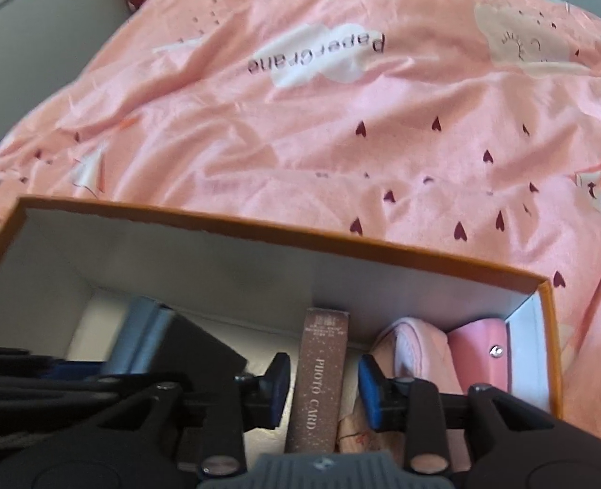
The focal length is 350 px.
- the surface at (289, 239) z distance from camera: 6.0in
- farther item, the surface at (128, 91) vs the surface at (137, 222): the surface at (128, 91)
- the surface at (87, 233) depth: 7.4in
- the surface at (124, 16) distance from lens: 56.0in
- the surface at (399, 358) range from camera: 6.1in
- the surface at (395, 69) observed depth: 13.9in
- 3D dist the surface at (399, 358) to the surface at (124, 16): 80.8in
